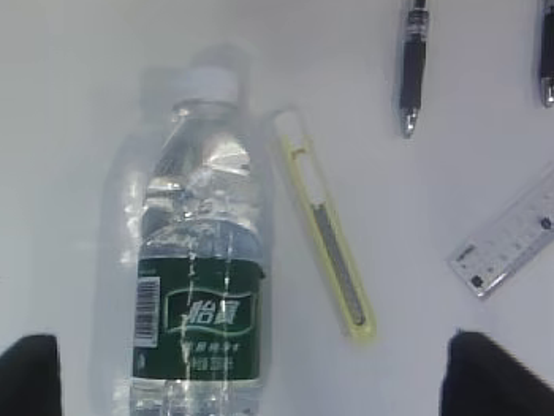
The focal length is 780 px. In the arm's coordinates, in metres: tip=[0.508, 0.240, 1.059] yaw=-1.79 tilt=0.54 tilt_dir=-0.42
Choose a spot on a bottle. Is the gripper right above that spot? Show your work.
Bottle: at (197, 353)
Where the gripper would land: (184, 338)
Offset right in the image ~ 0.005 m
Offset up in the image ~ -0.006 m
Image right, in the arm's axes = (cos(yaw), sin(yaw)) = (cos(-1.79), sin(-1.79)) = (-0.217, -0.976)
Image up, in the arm's axes = (-sin(yaw), cos(yaw)) = (0.976, -0.217)
Move = offset right * image right + offset up * image up = 0.005 * (-0.217, -0.976) + (-0.006) * (0.976, -0.217) = (-0.007, -0.004) m
Target = tip + move = (0.508, 0.240) + (-0.007, -0.004) = (0.501, 0.236) m
Distance to move = sqrt((-0.007)**2 + (-0.004)**2) = 0.008 m
Lined up (within 0.02 m)? 0.008 < 0.02, so yes
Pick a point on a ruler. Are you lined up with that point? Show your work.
Ruler: at (493, 253)
Where the gripper would land: (184, 338)
Offset right in the image ~ 0.169 m
Offset up in the image ~ 0.045 m
Image right, in the arm's axes = (cos(yaw), sin(yaw)) = (cos(-1.79), sin(-1.79)) = (-0.217, -0.976)
Image up, in the arm's axes = (-sin(yaw), cos(yaw)) = (0.976, -0.217)
Move = offset right * image right + offset up * image up = 0.169 * (-0.217, -0.976) + 0.045 * (0.976, -0.217) = (0.007, -0.175) m
Target = tip + move = (0.508, 0.240) + (0.007, -0.175) = (0.515, 0.065) m
Distance to move = sqrt(0.007**2 + (-0.175)**2) = 0.175 m
Lined up (within 0.02 m)? 0.175 >= 0.02, so no
